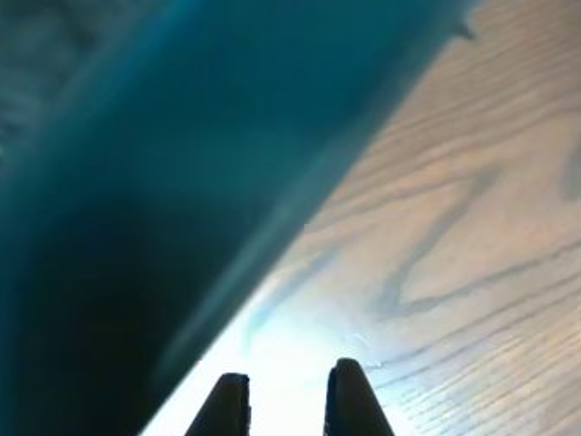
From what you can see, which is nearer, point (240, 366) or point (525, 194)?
point (240, 366)

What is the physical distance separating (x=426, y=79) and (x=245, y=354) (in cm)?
18.9

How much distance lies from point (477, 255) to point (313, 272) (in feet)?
0.331

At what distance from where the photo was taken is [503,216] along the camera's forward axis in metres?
0.341

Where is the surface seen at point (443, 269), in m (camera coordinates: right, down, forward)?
(0.089, 0.030, 0.334)

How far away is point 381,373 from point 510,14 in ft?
0.742

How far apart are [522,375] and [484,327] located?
0.130 ft

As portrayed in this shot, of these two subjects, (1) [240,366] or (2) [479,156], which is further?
(2) [479,156]

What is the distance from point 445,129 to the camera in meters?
0.331

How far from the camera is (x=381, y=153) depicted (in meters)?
0.323

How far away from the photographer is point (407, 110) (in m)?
0.325

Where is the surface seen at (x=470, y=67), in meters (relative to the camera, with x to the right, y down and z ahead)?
(0.106, -0.089, 0.333)

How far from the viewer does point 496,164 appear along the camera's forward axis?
1.111ft

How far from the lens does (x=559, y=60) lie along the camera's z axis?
1.132 ft

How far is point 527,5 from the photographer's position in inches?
13.34

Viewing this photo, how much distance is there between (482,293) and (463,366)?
0.148ft

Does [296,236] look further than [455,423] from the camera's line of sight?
No

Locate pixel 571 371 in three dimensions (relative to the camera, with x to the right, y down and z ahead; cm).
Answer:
(17.3, 9.5, 35.6)

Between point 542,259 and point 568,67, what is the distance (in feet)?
0.387

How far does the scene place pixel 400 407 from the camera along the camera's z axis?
0.332 meters

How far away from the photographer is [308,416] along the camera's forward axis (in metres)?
0.320
